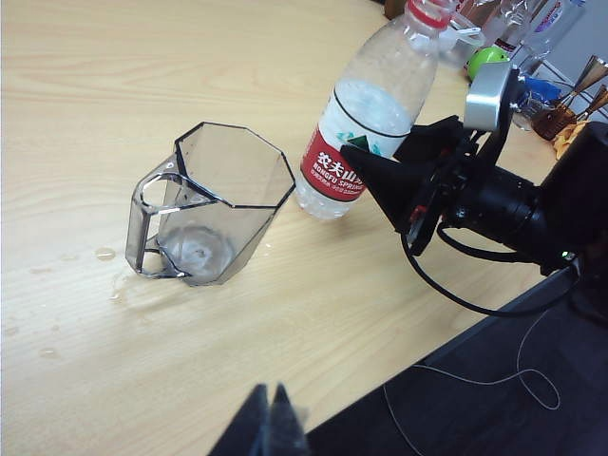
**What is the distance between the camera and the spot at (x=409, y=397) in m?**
~1.290 m.

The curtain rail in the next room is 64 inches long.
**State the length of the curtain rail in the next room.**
64 inches

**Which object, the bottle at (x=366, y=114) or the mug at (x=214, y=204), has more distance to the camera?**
The bottle.

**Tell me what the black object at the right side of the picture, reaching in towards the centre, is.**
It is a robot arm with a gripper.

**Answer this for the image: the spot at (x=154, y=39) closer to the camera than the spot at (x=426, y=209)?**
No.

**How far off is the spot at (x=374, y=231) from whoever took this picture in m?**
~0.476 m.

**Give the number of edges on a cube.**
12

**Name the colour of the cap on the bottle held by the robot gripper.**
Red

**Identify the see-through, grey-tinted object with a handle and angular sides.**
It is a transparent plastic mug.

